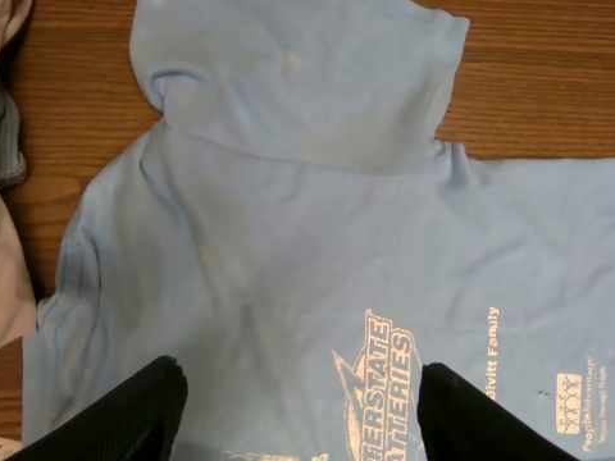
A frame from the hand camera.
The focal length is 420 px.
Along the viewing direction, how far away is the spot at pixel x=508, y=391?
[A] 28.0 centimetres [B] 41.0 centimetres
A
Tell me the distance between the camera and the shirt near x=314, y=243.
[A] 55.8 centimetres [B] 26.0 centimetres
B
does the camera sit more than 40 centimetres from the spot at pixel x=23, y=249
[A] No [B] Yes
A
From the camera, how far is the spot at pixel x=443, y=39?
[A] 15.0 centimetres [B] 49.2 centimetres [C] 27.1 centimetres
C
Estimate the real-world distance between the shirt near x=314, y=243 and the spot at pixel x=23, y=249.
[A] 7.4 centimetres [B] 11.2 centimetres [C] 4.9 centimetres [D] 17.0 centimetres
D
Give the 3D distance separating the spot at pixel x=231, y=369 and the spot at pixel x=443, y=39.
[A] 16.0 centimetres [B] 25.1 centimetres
B
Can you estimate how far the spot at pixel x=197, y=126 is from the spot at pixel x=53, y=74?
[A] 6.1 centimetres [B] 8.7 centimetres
B
